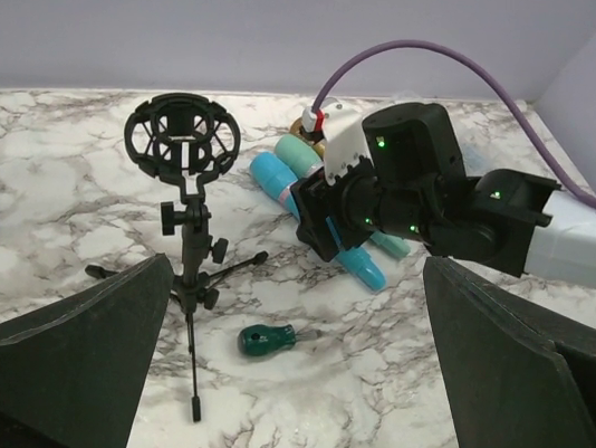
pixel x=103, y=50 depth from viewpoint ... 60 centimetres
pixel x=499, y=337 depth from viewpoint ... 9 centimetres
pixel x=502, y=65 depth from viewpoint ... 81 centimetres
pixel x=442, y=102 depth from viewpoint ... 83 centimetres
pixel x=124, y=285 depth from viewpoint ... 12 centimetres
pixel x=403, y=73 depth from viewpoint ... 76 centimetres
